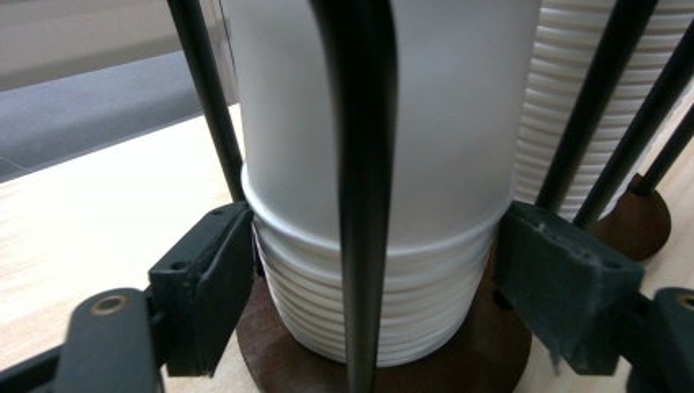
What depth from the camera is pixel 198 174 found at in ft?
0.691

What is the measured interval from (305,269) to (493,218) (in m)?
0.042

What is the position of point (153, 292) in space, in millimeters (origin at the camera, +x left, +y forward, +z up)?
(34, 63, -17)

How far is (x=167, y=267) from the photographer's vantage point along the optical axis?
0.063 meters

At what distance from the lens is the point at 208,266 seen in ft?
0.228

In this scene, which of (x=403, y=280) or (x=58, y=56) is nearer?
(x=403, y=280)

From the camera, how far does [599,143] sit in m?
0.123

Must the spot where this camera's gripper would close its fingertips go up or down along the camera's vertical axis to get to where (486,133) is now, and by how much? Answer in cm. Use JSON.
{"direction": "up", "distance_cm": 1.9}

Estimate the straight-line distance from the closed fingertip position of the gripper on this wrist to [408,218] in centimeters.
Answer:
4.8

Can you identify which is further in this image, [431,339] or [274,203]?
[431,339]

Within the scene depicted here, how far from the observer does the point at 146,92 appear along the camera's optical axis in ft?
5.521

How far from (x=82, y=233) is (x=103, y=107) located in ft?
5.700

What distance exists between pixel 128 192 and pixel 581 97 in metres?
0.213

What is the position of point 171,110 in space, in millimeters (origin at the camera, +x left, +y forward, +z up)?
(765, 1537, 376)

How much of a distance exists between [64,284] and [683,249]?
0.272 metres

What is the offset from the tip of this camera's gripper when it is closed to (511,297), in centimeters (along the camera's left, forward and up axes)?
(-3.1, -2.7, -1.7)

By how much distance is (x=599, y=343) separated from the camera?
0.065 metres

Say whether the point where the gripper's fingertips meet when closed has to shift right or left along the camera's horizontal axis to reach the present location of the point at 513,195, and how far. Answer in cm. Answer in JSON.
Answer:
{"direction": "right", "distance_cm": 3.0}

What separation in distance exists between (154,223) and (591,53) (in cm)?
19.4

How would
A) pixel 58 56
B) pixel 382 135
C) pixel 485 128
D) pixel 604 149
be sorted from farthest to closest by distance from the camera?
1. pixel 58 56
2. pixel 604 149
3. pixel 485 128
4. pixel 382 135

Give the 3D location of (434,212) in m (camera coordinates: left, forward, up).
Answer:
(-0.016, 0.066, -0.003)

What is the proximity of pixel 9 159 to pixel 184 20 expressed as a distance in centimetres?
167.2

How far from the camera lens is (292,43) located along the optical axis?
5.1cm

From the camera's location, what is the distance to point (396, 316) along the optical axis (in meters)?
0.090

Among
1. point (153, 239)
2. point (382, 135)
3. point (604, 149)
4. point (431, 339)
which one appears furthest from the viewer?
point (153, 239)

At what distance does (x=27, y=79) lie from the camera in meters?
1.063

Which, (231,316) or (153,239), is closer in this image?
(231,316)
